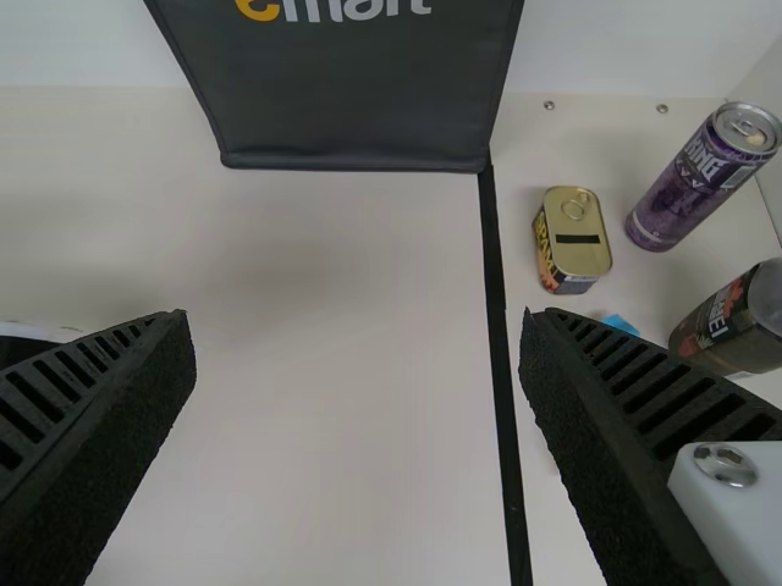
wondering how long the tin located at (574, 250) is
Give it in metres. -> 0.107 m
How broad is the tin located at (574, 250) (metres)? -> 0.064 m
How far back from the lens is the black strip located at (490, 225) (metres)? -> 0.516 m
